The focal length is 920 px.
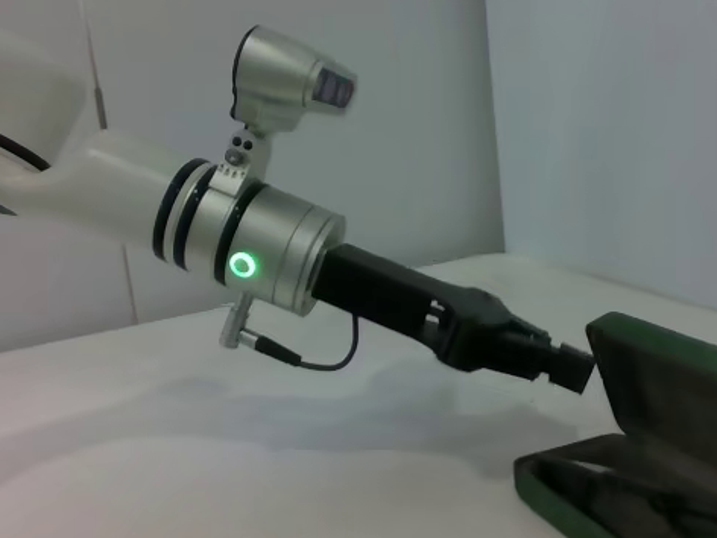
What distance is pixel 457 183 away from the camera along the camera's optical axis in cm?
90.5

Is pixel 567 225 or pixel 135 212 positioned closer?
pixel 135 212

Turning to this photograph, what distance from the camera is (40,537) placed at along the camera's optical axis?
0.451 metres

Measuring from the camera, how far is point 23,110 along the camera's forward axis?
42.4 cm

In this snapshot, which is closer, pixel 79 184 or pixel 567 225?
pixel 79 184

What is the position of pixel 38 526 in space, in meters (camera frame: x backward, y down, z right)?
(-0.461, 0.124, -0.154)

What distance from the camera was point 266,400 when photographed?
1.934 ft

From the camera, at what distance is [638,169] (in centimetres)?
71.3

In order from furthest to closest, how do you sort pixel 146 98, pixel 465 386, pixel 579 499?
pixel 146 98
pixel 465 386
pixel 579 499

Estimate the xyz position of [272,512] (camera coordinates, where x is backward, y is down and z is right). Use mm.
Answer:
(-453, 117, -41)

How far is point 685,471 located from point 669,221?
1.114 ft

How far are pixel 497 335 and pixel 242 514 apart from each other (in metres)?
0.152

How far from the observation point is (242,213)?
0.420 m

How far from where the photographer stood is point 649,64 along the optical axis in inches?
26.65

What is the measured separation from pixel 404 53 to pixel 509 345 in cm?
49.0

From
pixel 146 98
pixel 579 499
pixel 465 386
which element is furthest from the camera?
pixel 146 98

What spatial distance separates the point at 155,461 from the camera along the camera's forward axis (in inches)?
20.42

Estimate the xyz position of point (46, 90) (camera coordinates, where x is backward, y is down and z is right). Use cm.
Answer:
(-42.9, -8.2, -14.3)

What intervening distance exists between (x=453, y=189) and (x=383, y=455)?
44.8 cm

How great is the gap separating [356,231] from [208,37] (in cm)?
22.3

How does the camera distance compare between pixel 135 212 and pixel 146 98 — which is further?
pixel 146 98

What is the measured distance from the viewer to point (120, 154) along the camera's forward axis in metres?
0.419

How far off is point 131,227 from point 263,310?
367mm
